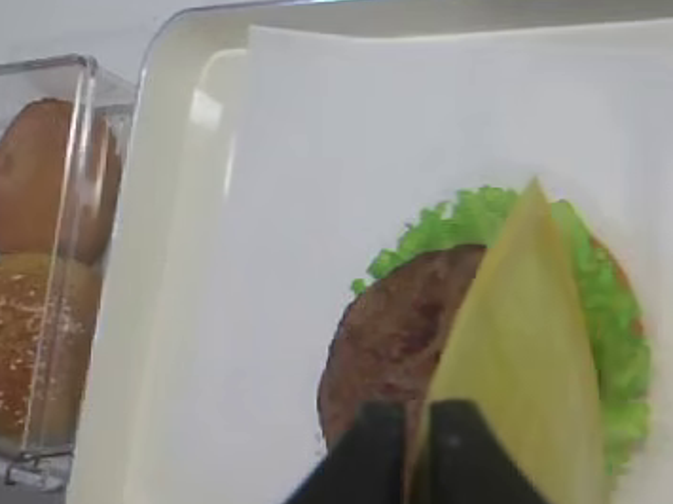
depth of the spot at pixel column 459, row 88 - 35.6 cm
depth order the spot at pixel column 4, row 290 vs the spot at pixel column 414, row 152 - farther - The spot at pixel column 4, row 290
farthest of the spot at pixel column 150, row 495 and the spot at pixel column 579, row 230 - The spot at pixel column 150, row 495
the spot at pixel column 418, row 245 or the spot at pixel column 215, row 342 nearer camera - The spot at pixel column 418, row 245
